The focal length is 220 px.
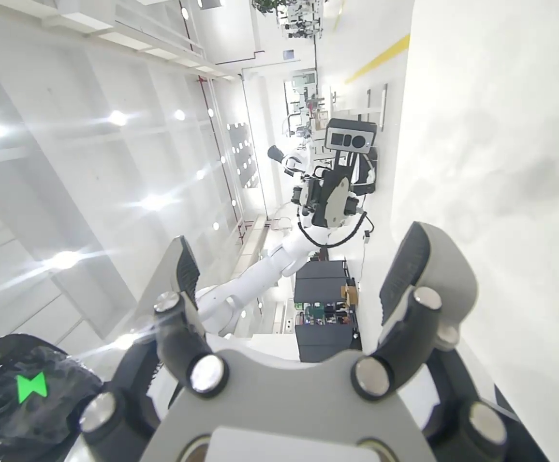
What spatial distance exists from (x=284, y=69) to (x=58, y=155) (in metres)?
6.25

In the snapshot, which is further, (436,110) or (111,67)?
(111,67)

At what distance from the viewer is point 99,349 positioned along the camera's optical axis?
13.398 feet

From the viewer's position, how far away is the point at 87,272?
4017 millimetres

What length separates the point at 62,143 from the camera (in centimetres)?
358.9

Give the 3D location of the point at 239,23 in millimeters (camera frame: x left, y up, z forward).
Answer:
(1099, 5842, 5894)

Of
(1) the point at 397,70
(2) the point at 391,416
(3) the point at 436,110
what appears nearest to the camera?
(2) the point at 391,416

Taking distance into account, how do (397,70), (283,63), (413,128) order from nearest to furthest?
1. (413,128)
2. (397,70)
3. (283,63)

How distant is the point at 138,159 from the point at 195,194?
67.90 inches

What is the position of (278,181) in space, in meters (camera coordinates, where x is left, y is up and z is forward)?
(0.004, 1.810, 7.726)

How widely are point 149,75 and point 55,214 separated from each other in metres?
3.74

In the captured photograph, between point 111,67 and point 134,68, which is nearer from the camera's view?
point 111,67

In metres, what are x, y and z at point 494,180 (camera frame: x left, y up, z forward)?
(-0.280, 0.066, 0.260)

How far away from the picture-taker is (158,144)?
17.212 ft

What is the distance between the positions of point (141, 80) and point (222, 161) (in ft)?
10.08

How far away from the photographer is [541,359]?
0.22 m

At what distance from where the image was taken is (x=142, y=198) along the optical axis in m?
4.80

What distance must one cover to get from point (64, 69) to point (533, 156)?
18.809 feet

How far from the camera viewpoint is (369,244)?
3.42 m

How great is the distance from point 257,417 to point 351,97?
444.8 centimetres

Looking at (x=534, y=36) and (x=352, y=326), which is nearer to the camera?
(x=534, y=36)

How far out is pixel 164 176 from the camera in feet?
17.52

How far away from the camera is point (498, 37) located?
234mm
